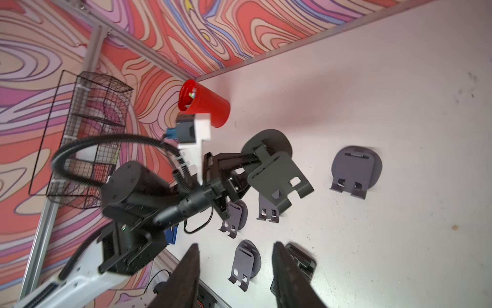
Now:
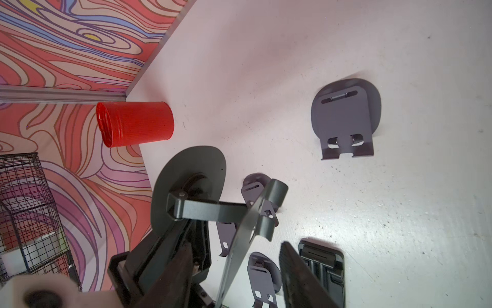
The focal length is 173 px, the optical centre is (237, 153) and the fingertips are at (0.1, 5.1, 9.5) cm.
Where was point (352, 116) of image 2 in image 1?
[360, 171]
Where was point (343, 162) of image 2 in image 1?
[342, 198]
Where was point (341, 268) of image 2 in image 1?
[311, 272]
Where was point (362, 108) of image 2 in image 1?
[368, 169]
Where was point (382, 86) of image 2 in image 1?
[385, 163]
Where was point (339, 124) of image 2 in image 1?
[349, 172]
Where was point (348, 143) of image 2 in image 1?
[351, 186]
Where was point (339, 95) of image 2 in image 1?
[357, 155]
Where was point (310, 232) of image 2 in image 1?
[299, 239]
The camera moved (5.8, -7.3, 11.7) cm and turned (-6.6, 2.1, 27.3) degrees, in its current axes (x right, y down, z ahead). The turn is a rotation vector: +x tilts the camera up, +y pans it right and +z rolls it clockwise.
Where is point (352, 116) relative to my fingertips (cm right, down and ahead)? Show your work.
Same point in image 1: (360, 171)
Lens distortion: small, but non-square pixels can throw off triangulation
Estimated depth ≈ 22.8 cm
Right of the camera ≈ 15.2 cm
Down from the camera ≈ -4.6 cm
Offset = (right, down, depth) - fingertips = (15.2, -4.6, 22.8) - (0.1, 5.1, 9.5) = (15.1, -9.7, 13.3) cm
If I closed now, would that point be between the fingertips? no
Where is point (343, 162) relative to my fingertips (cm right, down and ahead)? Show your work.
Same point in image 1: (342, 198)
Lens distortion: small, but non-square pixels can throw off triangulation
Estimated depth ≈ 25.9 cm
Right of the camera ≈ 15.9 cm
Down from the camera ≈ 1.2 cm
Offset = (right, down, depth) - fingertips = (15.9, 1.2, 25.9) - (0.1, 5.1, 9.5) = (15.8, -3.9, 16.4) cm
If I closed now, would that point be between the fingertips? no
